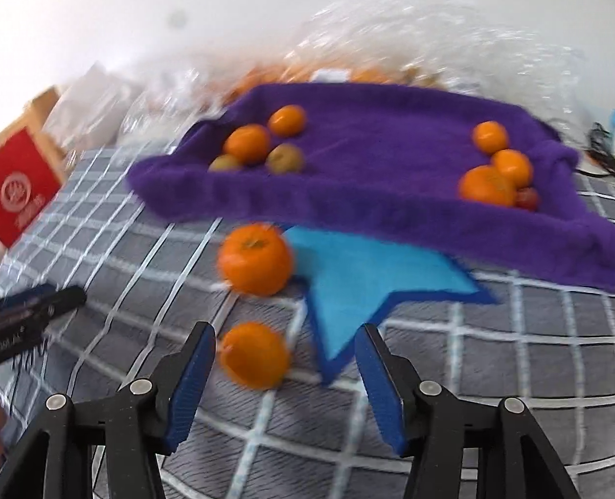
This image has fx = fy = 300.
Query: Which has the lower depth value, pixel (368, 334) or pixel (408, 420)?
Result: pixel (408, 420)
Query: Guess how far pixel (516, 286) is from the lens. I need it in centimeters. Digits only.
Result: 15.2
Query: How far back from the lens is pixel (205, 468) in centimeters? Digits only.
Result: 10.4
Query: What's the depth to pixel (536, 296) in centimeters? Digits only.
Result: 14.5
Query: Looking at this photo, would you say pixel (143, 250) is nearer to the camera than pixel (235, 405)?
Result: no
Query: If you stretched a string from pixel (536, 296) straight to pixel (516, 286), how long would it be in centimeters? Digits only.
Result: 1.6
